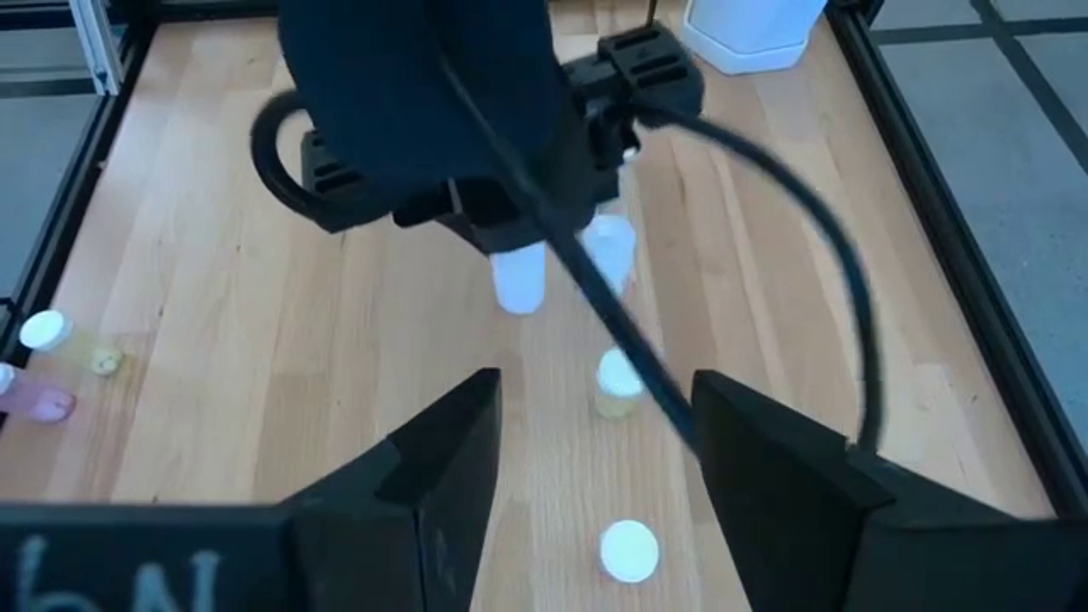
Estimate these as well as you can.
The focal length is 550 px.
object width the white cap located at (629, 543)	0.026 m
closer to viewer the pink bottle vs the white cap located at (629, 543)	The white cap
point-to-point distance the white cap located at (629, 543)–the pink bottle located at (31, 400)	0.404 m
